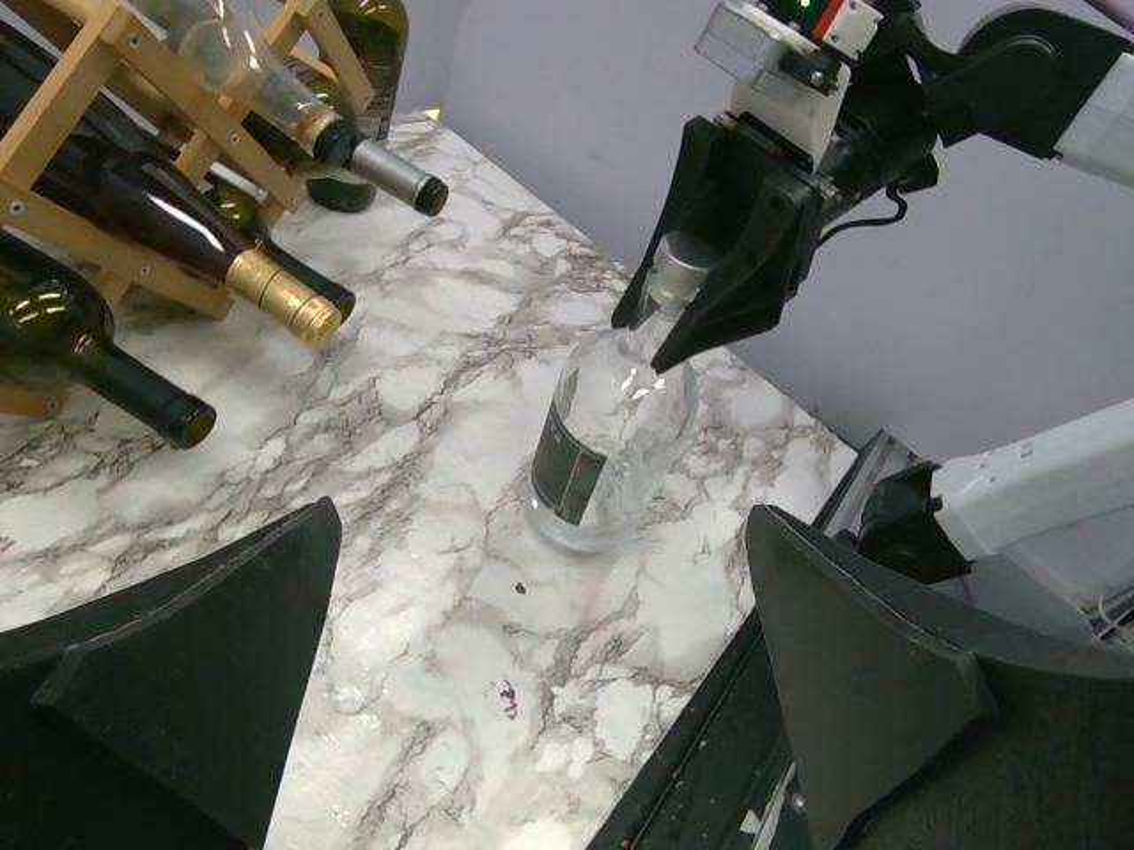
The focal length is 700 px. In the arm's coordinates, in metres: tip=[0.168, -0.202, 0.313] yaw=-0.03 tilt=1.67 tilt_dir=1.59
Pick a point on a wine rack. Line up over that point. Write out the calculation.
Wine rack: at (112, 52)
Going straight down, the gripper lands: below the image
Offset right in the image ~ -0.221 m
Offset up in the image ~ 0.295 m
Image right, in the arm's axes = (cos(yaw), sin(yaw)) = (cos(-0.03), sin(-0.03)) = (1.000, -0.030)
Image up, in the arm's axes = (-sin(yaw), cos(yaw)) = (0.030, 1.000)
Move = offset right * image right + offset up * image up = -0.221 * (1.000, -0.030) + 0.295 * (0.030, 1.000) = (-0.212, 0.302) m
Target = tip + move = (0.168, -0.202) + (-0.212, 0.302) = (-0.044, 0.100) m
Distance to move = sqrt((-0.212)**2 + 0.302**2) = 0.369 m
Already lined up (within 0.02 m)? 0.369 >= 0.02, so no
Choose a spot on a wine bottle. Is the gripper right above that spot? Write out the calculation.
Wine bottle: at (112, 176)
Going straight down, the gripper lands: below the image
Offset right in the image ~ -0.223 m
Offset up in the image ~ 0.290 m
Image right, in the arm's axes = (cos(yaw), sin(yaw)) = (cos(-0.03), sin(-0.03)) = (1.000, -0.030)
Image up, in the arm's axes = (-sin(yaw), cos(yaw)) = (0.030, 1.000)
Move = offset right * image right + offset up * image up = -0.223 * (1.000, -0.030) + 0.290 * (0.030, 1.000) = (-0.214, 0.297) m
Target = tip + move = (0.168, -0.202) + (-0.214, 0.297) = (-0.046, 0.095) m
Distance to move = sqrt((-0.214)**2 + 0.297**2) = 0.366 m
Lined up (within 0.02 m)? 0.366 >= 0.02, so no
